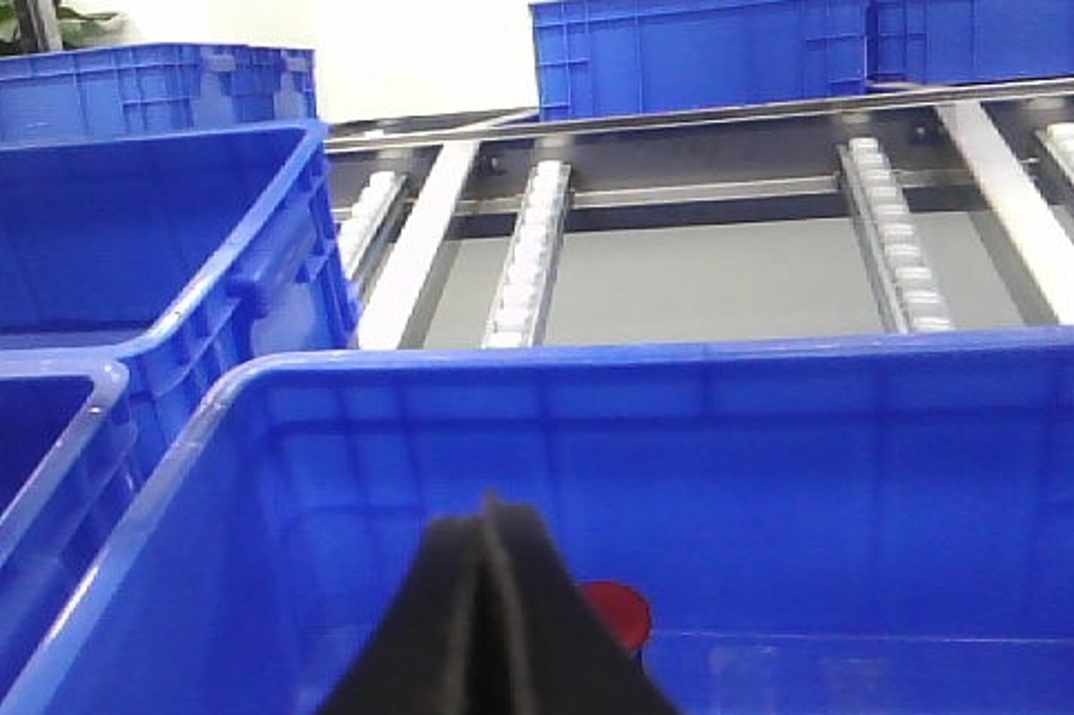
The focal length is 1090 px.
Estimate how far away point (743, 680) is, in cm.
49.1
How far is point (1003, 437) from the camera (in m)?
0.439
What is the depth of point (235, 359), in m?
0.604
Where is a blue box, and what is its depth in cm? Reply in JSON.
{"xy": [134, 90], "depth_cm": 154.7}
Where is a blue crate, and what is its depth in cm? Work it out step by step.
Position in the image: (752, 41)
Edges: (538, 63), (864, 30)
Size in pixels = sqrt((864 - 538)^2 + (63 - 30)^2) = 328 px
Real size: about 39.7 cm
Depth = focal length * real size / size in pixels = 1090 * 39.7 / 328 = 131.9 cm
